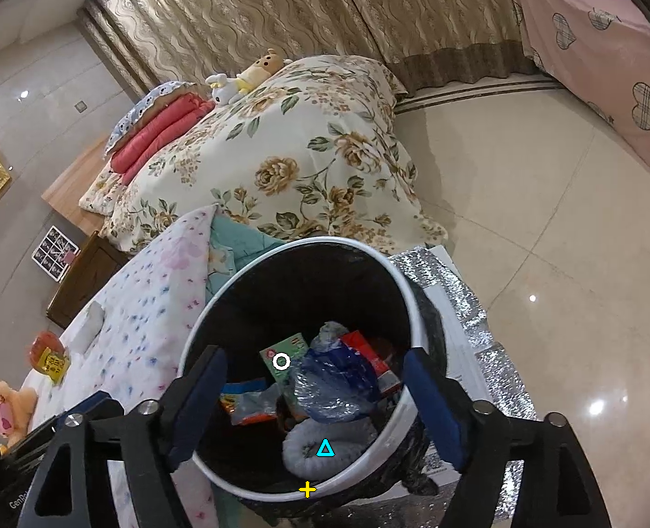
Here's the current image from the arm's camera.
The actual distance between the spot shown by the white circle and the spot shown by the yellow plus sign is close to 16.5 centimetres.
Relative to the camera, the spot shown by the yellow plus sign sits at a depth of 11.3 centimetres.
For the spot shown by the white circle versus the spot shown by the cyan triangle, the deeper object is the spot shown by the white circle.
